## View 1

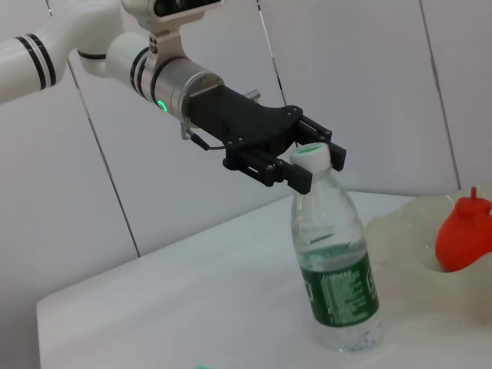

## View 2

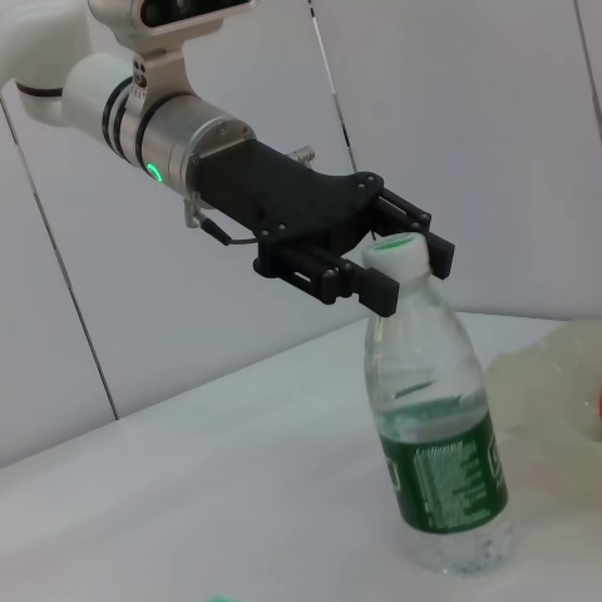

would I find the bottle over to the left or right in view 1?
right
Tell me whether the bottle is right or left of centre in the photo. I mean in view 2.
right
